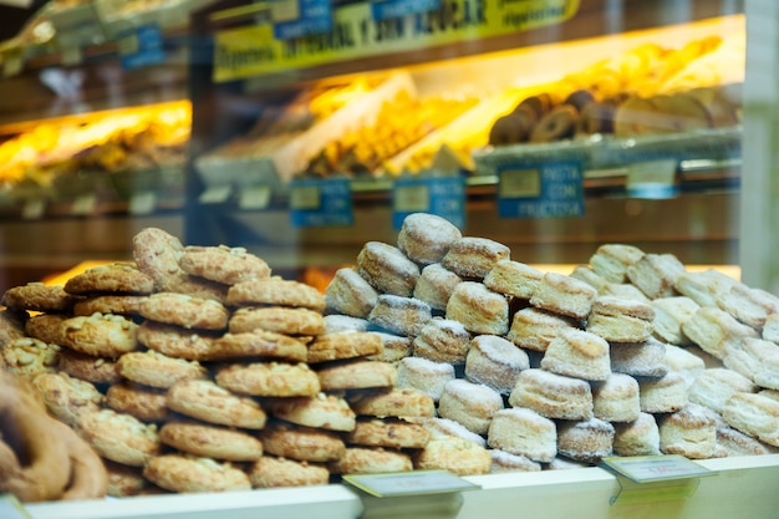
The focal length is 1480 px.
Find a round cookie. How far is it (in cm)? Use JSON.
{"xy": [223, 264], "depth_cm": 109.3}
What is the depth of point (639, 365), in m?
1.236
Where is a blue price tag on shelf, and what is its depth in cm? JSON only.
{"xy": [540, 189], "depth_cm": 203.9}
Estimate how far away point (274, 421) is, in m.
1.035
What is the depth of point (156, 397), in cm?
102.3
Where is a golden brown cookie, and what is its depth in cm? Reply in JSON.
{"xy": [269, 378], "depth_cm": 101.9}
